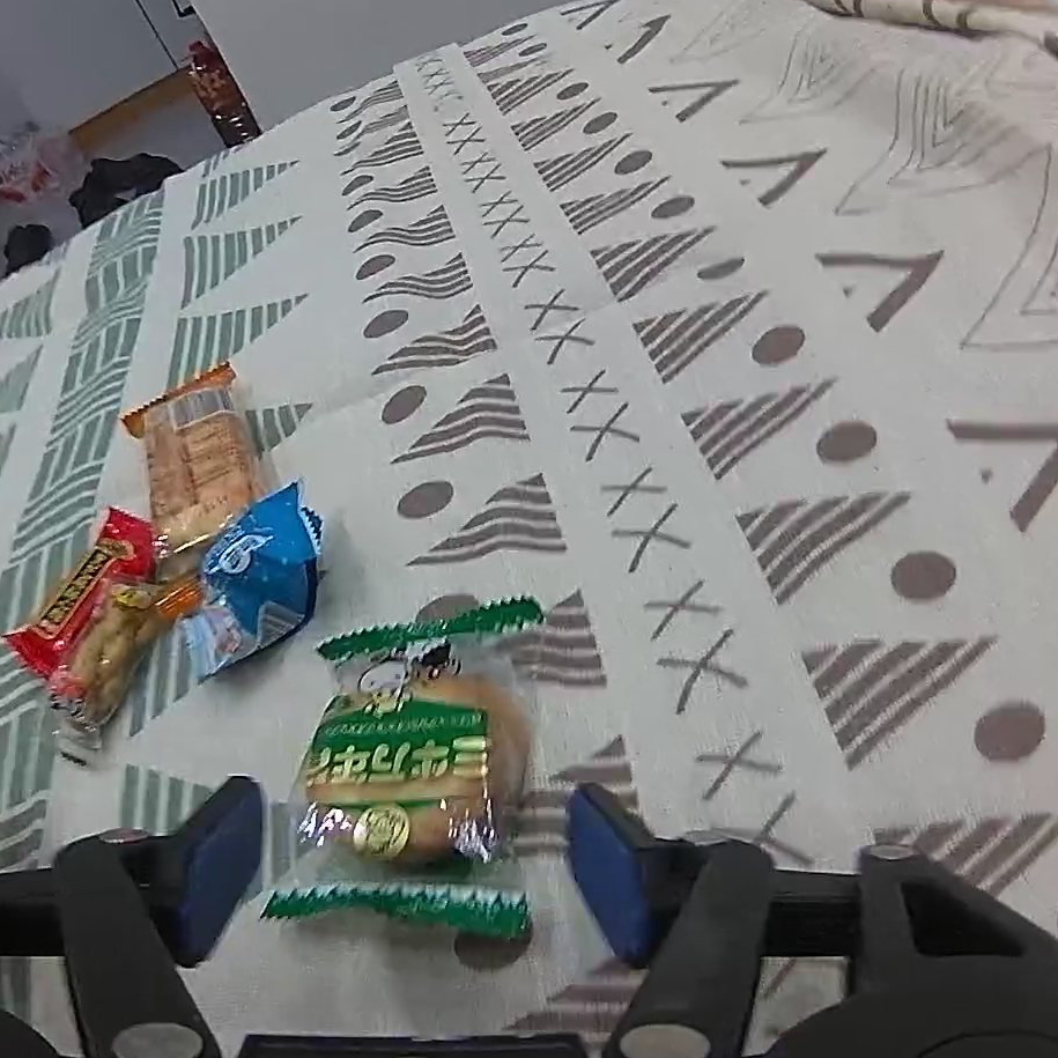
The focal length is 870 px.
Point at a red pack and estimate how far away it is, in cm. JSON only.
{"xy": [123, 555], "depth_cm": 29.7}
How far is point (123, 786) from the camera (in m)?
0.242
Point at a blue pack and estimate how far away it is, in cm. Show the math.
Location: (258, 576)
Edges: (223, 530), (280, 640)
Size in the image = sqrt((280 - 223)^2 + (640 - 530)^2) = 124 px
Physical size: about 3.6 cm
Depth = focal length * physical size / size in the image = 870 * 3.6 / 124 = 25.3 cm
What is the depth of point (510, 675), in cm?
21.6
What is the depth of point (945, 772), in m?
0.154
